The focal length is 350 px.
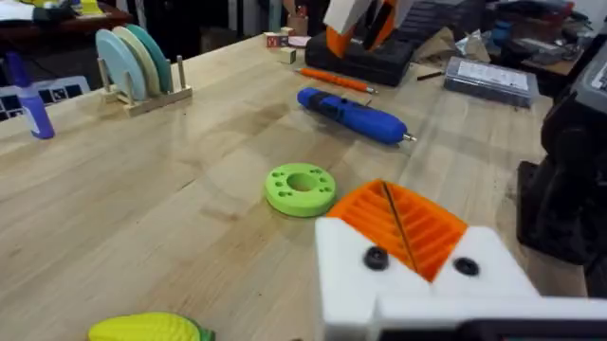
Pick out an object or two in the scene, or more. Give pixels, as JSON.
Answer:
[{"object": "yellow corn vegetable", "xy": [143, 328]}, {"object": "green ring", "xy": [301, 188]}]

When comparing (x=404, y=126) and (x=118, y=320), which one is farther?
(x=404, y=126)

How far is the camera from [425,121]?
25.55 inches

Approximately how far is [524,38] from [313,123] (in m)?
1.421

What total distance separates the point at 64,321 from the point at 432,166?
0.486 meters

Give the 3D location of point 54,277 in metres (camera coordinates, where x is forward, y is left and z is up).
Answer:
(0.314, 0.224, -0.094)

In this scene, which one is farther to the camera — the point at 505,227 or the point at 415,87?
the point at 415,87

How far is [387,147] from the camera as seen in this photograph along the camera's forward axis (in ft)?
1.839

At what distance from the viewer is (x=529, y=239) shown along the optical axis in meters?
0.410

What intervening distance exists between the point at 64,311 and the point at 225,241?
0.148 meters

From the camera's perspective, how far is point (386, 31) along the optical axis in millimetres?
509

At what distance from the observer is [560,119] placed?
14.93 inches

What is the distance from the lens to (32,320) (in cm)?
28.0

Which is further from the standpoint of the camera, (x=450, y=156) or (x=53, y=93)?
(x=53, y=93)

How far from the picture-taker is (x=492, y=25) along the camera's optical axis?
158.5 cm

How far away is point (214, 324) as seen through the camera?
29.3 cm

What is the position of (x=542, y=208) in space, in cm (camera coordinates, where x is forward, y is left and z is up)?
(42.4, -29.8, -4.3)

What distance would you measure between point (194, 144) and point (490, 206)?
16.70 inches
